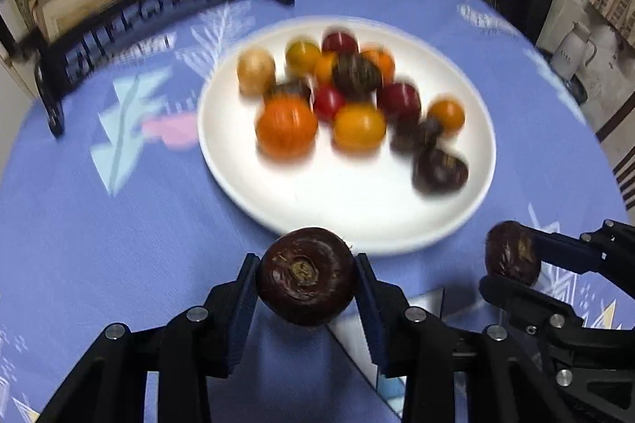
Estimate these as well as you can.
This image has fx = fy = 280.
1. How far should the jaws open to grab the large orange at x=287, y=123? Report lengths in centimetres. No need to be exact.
4 centimetres.
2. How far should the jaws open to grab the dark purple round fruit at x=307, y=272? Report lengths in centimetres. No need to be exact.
4 centimetres.
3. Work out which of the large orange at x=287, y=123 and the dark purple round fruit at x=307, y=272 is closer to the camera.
The dark purple round fruit.
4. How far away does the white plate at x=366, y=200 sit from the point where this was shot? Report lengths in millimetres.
204 millimetres.
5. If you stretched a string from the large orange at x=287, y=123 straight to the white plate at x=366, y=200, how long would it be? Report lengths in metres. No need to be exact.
0.08 metres.
